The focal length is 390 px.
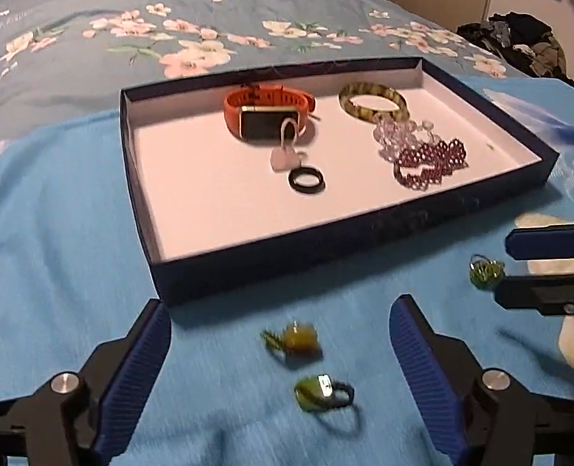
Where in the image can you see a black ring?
(306, 180)

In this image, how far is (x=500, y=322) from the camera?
183mm

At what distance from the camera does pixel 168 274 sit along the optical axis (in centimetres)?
16.4

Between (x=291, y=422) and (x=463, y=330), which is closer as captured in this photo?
(x=291, y=422)

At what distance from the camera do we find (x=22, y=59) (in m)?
0.527

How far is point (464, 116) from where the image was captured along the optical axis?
0.337 metres

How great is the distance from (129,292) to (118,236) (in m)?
0.042

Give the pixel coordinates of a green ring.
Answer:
(322,391)

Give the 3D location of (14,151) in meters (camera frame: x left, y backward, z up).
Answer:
(0.215, -0.250, 0.060)

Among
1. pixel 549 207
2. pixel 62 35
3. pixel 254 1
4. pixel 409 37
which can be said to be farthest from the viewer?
pixel 254 1

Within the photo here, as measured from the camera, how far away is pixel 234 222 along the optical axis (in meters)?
0.223

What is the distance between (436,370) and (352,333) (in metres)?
0.095

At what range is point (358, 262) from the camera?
209mm

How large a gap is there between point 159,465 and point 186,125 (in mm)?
244

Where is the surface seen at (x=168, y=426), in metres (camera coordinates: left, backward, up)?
(0.046, -0.139, -0.078)

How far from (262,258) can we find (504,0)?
2.102 meters

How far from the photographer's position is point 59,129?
28.2cm

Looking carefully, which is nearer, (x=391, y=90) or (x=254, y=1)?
(x=391, y=90)

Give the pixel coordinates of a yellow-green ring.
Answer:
[298,339]

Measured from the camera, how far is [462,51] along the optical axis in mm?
784
